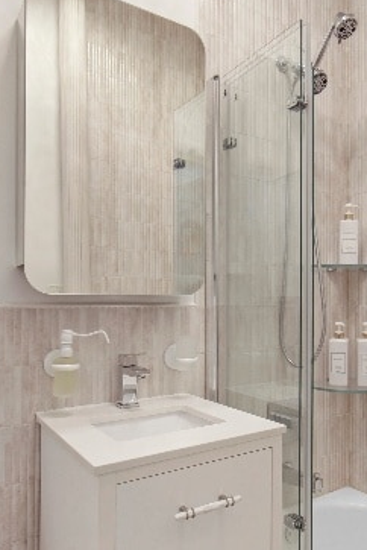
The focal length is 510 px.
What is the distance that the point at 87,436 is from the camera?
3.90ft

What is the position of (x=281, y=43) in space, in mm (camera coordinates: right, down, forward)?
(277, -636, 1414)

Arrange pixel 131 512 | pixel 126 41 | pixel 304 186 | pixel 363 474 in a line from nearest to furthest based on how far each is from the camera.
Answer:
pixel 131 512, pixel 304 186, pixel 126 41, pixel 363 474

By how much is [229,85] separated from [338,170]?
2.15 feet

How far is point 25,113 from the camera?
1.37 metres

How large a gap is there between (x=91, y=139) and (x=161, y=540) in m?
1.03

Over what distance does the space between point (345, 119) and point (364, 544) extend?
1.68 meters

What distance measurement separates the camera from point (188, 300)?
5.36 feet

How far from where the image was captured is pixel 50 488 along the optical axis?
129cm

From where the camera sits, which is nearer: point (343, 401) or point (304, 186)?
point (304, 186)

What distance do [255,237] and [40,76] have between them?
0.71m

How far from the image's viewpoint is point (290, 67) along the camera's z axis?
1.35 m

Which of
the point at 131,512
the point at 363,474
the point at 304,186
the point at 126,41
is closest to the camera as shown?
the point at 131,512

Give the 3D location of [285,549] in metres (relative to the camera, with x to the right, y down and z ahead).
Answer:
(0.28, 0.75, 1.33)

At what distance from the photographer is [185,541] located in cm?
106

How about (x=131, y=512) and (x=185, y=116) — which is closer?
(x=131, y=512)

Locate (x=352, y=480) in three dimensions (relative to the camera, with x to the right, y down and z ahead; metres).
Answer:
(0.70, 0.85, 1.99)

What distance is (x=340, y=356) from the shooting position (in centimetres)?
184

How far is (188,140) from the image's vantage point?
1.63 metres

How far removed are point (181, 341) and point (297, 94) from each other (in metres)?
0.80

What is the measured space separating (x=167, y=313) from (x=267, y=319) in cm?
32

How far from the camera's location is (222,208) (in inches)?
66.7

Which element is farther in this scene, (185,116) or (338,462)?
(338,462)
